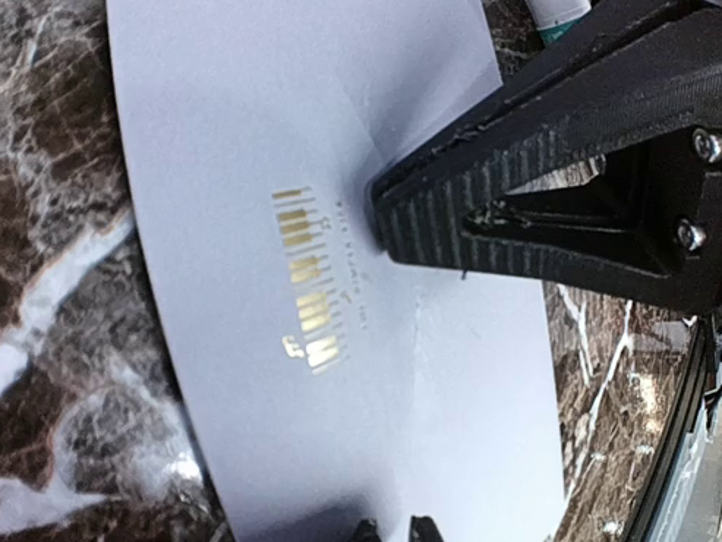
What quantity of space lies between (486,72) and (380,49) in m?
0.05

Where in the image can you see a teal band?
(557,30)

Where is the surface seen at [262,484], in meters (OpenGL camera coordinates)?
(-0.017, -0.037, -0.081)

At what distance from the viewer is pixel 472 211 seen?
0.10 m

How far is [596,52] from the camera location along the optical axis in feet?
0.27

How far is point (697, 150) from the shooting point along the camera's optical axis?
0.250 ft

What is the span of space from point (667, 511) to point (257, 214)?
32.8 cm

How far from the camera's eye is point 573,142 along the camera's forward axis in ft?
0.25

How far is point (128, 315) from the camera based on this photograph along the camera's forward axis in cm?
6.9

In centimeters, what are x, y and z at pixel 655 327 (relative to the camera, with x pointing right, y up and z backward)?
(16.4, -3.2, -24.6)

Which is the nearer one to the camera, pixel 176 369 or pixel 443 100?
pixel 176 369

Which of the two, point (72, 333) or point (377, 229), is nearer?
point (72, 333)

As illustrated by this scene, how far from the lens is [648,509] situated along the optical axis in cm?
23.9

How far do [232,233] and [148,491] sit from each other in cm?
4.4

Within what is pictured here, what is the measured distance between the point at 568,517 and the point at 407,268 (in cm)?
12.8

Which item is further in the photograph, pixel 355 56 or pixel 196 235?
pixel 355 56

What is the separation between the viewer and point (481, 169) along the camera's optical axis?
0.08m

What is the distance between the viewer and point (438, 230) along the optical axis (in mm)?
92
